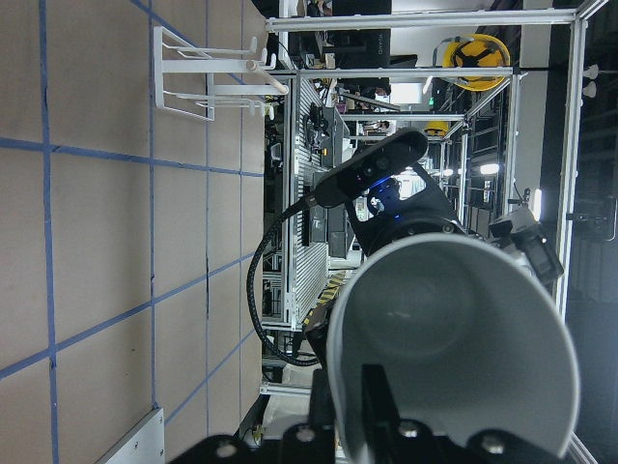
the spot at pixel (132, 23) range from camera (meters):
0.676
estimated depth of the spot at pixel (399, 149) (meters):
0.304
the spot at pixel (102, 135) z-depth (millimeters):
617
